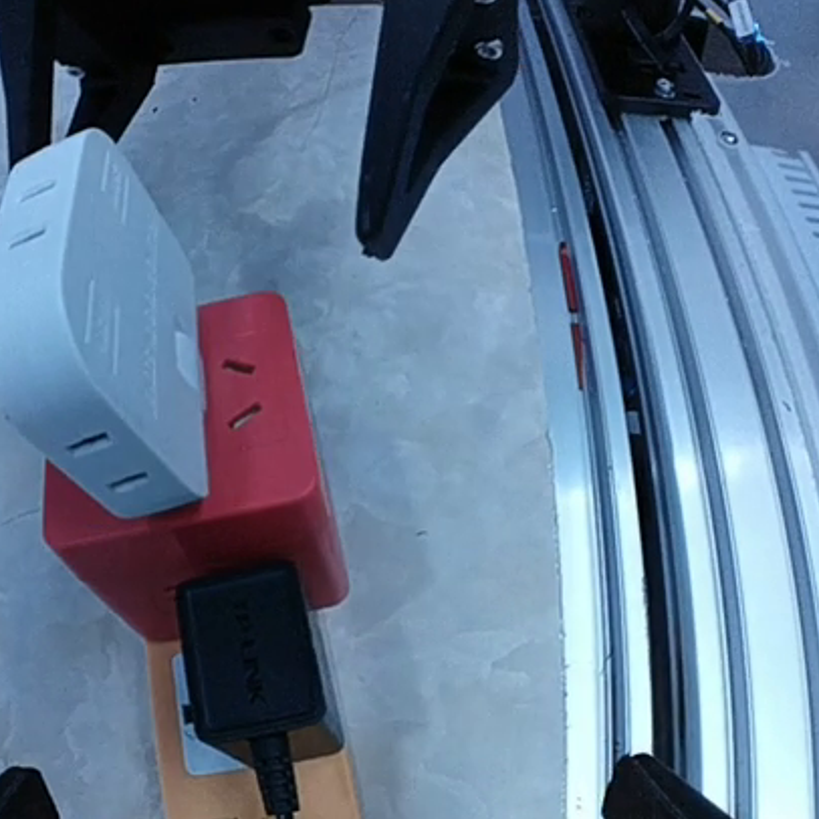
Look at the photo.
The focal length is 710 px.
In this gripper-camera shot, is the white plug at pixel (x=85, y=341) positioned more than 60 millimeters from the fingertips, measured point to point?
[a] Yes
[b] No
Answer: a
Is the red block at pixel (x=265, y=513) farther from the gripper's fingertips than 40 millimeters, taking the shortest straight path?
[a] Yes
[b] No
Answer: a
